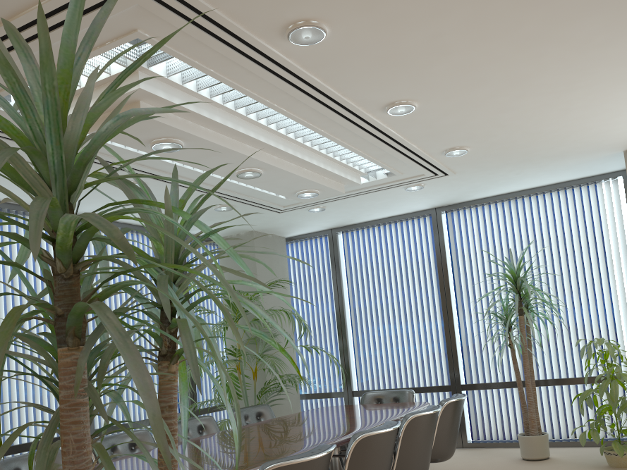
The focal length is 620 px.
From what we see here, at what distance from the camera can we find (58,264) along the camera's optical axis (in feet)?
3.37

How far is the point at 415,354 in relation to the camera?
804 cm

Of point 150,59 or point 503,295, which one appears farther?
point 503,295

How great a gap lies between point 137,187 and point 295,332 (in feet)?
26.1

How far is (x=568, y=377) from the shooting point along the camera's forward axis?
708 centimetres

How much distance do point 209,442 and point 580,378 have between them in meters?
4.44

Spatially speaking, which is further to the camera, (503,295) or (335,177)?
(503,295)

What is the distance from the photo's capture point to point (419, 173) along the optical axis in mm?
6330

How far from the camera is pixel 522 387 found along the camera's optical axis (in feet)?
21.5

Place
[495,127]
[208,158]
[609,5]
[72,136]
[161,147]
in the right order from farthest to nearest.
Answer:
[495,127] > [208,158] > [161,147] > [609,5] > [72,136]

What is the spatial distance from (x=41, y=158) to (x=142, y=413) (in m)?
6.59

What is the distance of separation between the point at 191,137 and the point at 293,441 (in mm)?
2196

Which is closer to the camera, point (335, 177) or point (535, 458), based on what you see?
point (335, 177)

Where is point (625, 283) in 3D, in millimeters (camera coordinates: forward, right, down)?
(6922, 3520, 547)

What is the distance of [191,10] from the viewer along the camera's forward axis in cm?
309

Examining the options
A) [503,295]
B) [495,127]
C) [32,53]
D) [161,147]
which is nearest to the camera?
[32,53]

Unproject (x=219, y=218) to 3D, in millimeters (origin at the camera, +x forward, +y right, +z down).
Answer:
(7481, -1114, -187)

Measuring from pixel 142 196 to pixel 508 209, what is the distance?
6.98 metres

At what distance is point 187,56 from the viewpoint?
355 centimetres

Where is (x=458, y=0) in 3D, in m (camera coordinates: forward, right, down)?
(3.23, 0.73, -1.17)

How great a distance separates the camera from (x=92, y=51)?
11.1 feet

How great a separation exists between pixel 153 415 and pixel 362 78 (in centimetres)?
354

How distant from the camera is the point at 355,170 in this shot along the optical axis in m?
6.00
